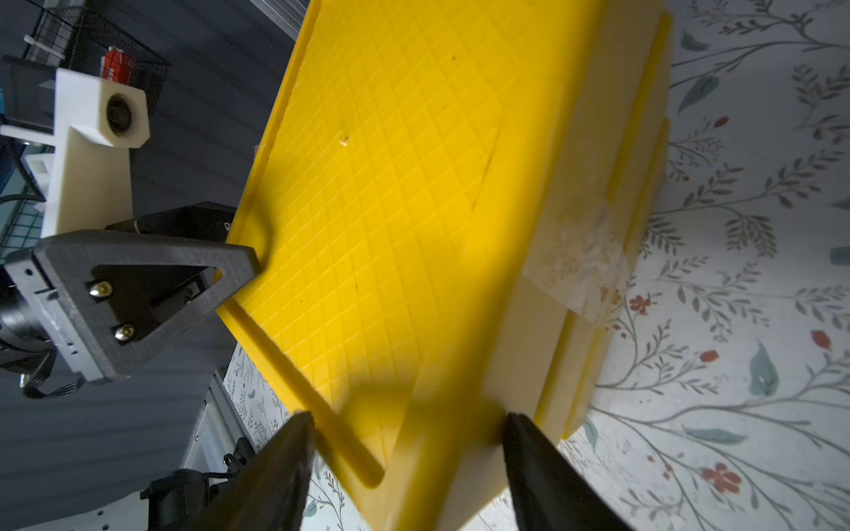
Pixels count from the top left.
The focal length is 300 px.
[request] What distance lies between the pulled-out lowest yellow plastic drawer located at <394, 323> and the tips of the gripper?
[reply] roughly 0.03 meters
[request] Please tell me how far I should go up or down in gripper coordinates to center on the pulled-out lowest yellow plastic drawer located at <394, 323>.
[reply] up by 0.03 meters
